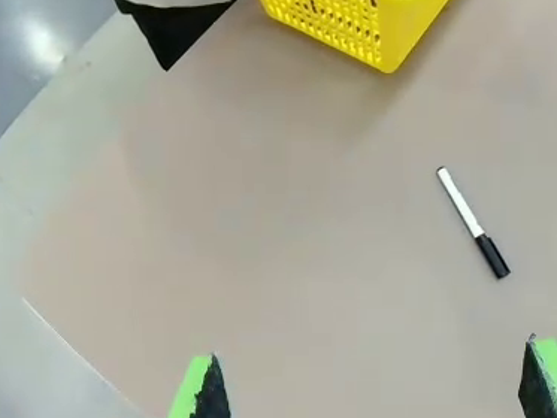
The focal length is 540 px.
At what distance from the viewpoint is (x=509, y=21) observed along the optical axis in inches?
24.96

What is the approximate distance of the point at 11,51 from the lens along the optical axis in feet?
6.45

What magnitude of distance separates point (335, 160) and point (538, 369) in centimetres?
47.5

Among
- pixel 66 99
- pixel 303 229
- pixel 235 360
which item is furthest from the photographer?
pixel 66 99

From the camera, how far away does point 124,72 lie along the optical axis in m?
1.79

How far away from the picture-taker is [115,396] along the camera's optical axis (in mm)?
1389

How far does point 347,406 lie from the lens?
1.646 feet

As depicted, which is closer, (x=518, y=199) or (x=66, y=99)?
(x=518, y=199)

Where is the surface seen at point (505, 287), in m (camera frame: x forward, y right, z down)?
(0.519, 0.232, 0.083)

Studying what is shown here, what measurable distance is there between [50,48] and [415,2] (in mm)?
1826

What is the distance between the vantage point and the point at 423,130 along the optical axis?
1.950 ft

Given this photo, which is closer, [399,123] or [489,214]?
[489,214]

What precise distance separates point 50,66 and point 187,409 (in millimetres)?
2048

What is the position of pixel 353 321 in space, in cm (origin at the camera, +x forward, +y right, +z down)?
(53.1, 7.3, 11.4)

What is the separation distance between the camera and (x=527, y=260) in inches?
20.69

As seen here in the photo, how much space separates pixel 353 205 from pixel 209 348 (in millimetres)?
214

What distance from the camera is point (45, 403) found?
4.608 ft

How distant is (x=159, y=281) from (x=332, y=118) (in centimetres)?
26.7

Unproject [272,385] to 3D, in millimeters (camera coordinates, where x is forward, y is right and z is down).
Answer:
(519, -9, 176)

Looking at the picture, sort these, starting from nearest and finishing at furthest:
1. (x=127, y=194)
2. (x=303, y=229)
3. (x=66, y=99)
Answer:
(x=303, y=229)
(x=127, y=194)
(x=66, y=99)

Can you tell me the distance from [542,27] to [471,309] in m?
0.39

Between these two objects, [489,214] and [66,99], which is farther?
[66,99]

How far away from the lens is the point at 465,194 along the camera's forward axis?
56.1 cm
